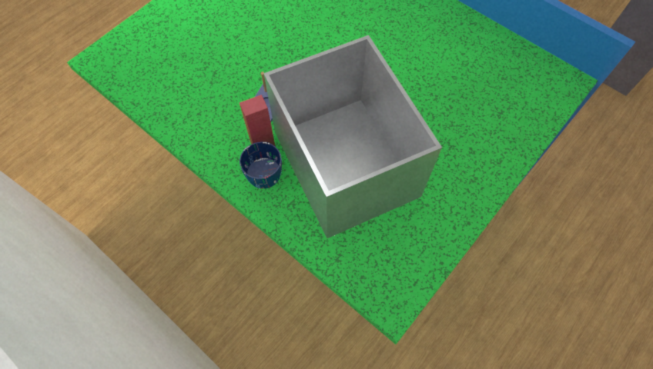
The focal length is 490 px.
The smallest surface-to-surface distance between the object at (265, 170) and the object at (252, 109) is 0.8 cm.
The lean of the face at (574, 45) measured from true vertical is 0°.
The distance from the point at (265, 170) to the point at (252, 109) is 15.5 cm.
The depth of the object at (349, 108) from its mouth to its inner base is 19.7 cm.
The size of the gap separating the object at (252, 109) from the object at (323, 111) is 1.3 cm.
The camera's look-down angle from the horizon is 64°.
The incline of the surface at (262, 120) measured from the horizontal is 90°.
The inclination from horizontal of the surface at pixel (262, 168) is 0°.
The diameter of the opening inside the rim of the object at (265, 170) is 8.0 cm.
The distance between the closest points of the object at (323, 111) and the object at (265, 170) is 1.8 cm.
